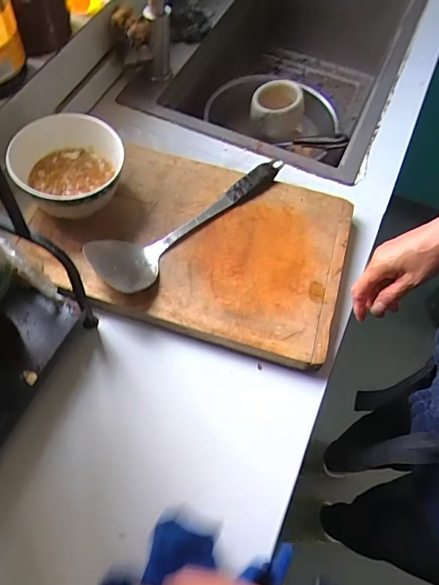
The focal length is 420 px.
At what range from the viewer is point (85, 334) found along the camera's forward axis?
0.53m

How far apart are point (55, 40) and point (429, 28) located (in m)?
0.83

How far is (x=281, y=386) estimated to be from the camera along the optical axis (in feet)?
1.80

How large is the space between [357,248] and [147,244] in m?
0.33

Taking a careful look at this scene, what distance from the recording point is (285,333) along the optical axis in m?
0.54

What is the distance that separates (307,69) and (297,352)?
41.43 inches

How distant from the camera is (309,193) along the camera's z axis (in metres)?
0.67

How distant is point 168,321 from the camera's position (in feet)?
1.78

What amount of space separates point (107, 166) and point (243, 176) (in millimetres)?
202

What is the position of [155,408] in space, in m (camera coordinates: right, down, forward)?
(-0.084, 0.153, 0.533)

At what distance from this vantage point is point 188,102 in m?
1.02

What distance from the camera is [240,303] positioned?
1.844ft

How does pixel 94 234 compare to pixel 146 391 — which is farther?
pixel 94 234

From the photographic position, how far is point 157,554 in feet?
1.25

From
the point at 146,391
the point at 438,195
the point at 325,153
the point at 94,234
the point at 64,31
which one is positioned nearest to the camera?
the point at 146,391

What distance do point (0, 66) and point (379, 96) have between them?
690mm

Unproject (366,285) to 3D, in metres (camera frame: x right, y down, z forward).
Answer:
(0.170, -0.007, 0.508)

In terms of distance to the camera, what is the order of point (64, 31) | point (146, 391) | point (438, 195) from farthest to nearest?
point (438, 195)
point (64, 31)
point (146, 391)

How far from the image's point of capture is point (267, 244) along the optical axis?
24.35 inches

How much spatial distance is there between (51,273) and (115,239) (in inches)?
3.90

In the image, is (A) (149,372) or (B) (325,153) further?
(B) (325,153)

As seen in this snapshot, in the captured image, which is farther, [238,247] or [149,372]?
[238,247]

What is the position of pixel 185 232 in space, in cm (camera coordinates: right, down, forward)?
(-5.0, -8.4, 60.6)
